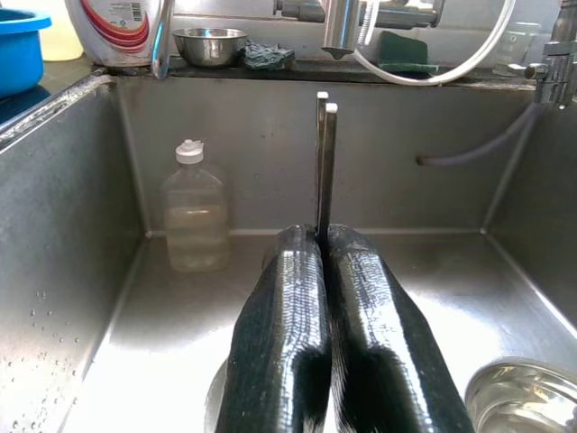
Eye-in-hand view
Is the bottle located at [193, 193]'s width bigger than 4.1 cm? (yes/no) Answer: yes
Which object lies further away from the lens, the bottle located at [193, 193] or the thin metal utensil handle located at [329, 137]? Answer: the bottle
